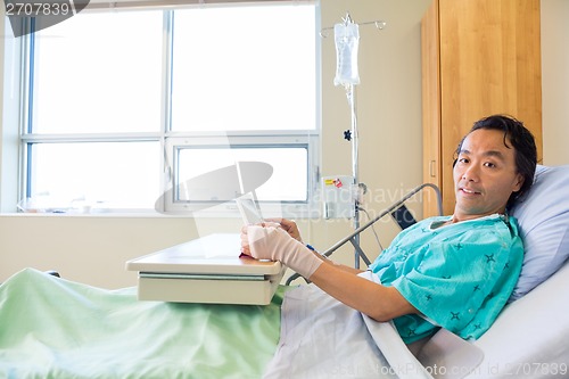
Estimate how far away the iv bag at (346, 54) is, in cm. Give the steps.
Opposite edges: (346, 23), (346, 86)
True size ≈ 32.6 cm
Size in the image = 86 - 23 = 63 px
Focal length ≈ 380 px
Depth = focal length * true size / size in the image = 380 * 32.6 / 63 = 196.6 cm
